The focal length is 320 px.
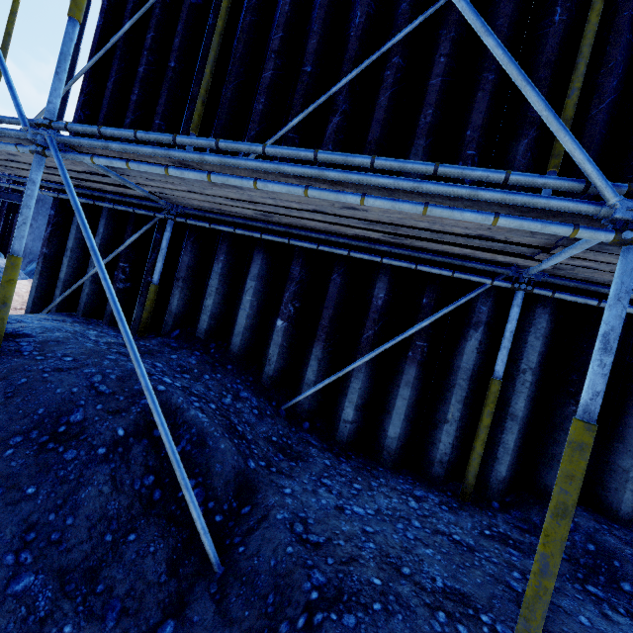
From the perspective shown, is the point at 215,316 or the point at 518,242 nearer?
the point at 518,242

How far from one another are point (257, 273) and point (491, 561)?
3.32 m

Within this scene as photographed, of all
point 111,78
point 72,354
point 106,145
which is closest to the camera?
point 106,145

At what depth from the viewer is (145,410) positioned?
8.15 feet

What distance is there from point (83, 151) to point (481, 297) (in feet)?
12.7

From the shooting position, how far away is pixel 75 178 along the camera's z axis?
12.7 ft

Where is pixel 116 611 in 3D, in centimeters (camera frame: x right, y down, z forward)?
(-102, 151, 162)

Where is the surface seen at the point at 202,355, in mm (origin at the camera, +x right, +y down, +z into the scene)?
(-1330, 455, 3684)

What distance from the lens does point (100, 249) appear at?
4.47 m

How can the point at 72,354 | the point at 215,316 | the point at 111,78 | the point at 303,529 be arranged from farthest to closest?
the point at 111,78, the point at 215,316, the point at 72,354, the point at 303,529

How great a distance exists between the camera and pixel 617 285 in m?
1.46

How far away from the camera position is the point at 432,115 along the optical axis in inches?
131

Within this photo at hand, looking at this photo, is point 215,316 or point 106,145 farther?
point 215,316

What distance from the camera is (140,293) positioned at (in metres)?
4.21

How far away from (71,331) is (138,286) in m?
1.24

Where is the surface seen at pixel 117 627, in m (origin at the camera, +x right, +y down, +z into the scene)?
(-0.99, 1.55, 1.57)

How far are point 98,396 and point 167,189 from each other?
211cm

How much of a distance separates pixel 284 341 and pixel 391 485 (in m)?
1.81

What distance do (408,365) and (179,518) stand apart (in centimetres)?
233

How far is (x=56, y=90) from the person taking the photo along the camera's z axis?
8.35ft

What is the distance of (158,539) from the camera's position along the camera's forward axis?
193cm

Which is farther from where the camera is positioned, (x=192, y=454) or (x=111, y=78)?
(x=111, y=78)

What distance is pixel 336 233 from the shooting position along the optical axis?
362 cm
